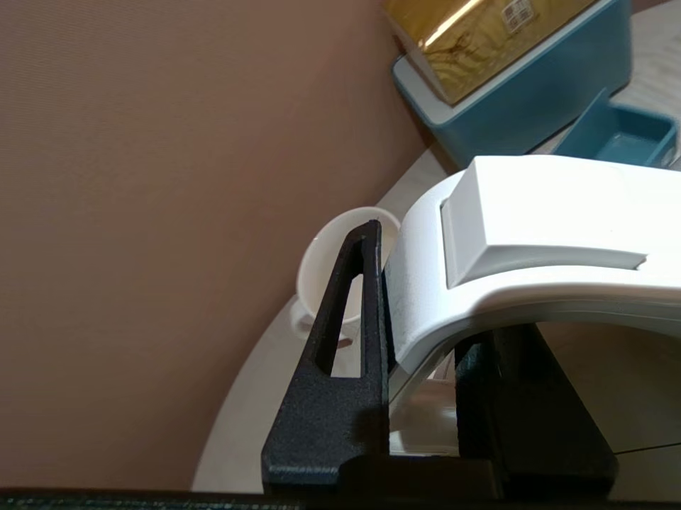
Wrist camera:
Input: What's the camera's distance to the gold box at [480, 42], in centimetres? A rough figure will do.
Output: 32 centimetres
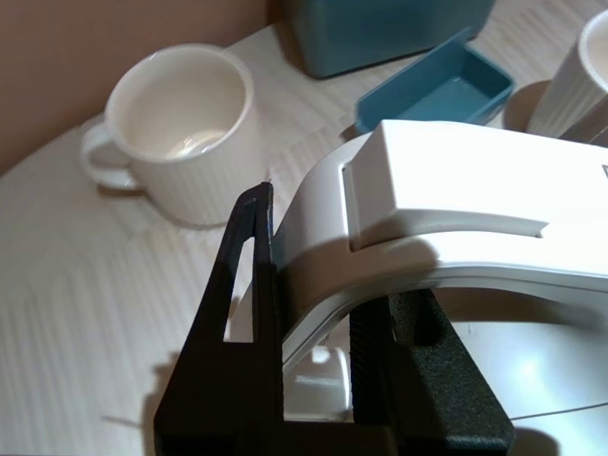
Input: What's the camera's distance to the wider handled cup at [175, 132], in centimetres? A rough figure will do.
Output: 35 centimetres
